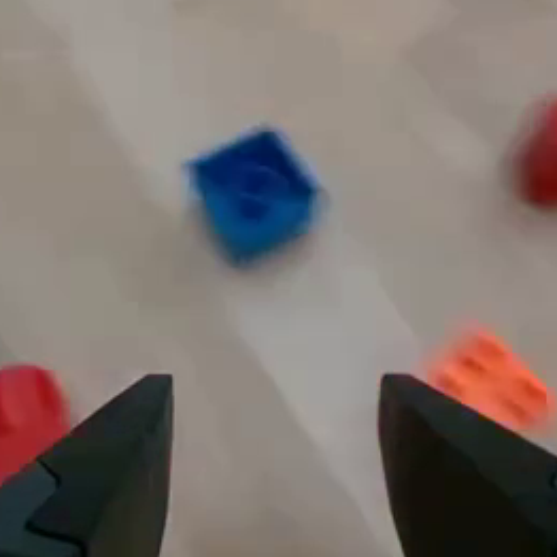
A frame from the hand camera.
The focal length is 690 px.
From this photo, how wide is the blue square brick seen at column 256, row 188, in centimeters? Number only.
3.5
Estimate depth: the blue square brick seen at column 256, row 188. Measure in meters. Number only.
0.221
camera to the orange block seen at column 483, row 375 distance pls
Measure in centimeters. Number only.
19.2
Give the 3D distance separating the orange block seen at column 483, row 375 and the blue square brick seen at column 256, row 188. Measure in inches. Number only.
3.5
